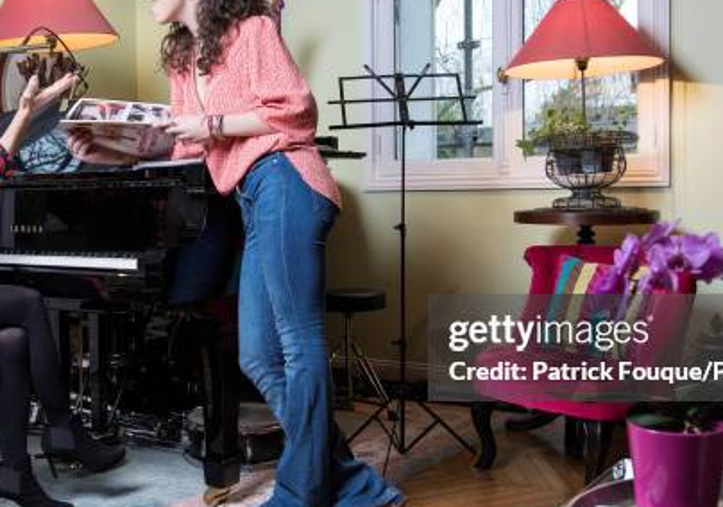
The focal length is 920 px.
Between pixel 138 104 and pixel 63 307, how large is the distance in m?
0.76

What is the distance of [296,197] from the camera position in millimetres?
2083

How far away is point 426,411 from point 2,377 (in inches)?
61.9

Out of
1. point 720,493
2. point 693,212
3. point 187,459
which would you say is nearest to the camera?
point 720,493

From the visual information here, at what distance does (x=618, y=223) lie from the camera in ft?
10.1

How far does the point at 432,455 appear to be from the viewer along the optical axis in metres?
3.01

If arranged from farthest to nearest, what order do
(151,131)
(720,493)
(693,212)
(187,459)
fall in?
(693,212), (187,459), (151,131), (720,493)

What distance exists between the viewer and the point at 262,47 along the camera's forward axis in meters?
2.11

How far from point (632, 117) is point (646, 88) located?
5.2 inches

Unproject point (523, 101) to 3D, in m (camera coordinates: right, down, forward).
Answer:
(0.66, -0.62, 3.75)

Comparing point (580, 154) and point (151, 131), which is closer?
point (151, 131)

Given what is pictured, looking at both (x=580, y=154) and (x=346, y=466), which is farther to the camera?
(x=580, y=154)

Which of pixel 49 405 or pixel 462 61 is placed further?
pixel 462 61

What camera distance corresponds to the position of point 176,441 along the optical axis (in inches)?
118

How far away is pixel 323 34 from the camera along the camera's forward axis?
4.15 meters

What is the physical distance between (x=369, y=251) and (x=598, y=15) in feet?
4.95

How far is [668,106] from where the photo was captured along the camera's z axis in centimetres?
341

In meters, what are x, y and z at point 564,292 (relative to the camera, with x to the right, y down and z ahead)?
(0.64, 0.12, 2.94)

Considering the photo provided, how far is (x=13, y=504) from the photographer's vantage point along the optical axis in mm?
2476

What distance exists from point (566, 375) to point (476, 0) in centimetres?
185

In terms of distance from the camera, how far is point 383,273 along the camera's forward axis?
13.5 ft

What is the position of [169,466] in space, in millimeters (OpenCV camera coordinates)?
(-590, 652, 2837)

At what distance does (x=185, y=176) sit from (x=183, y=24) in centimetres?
39
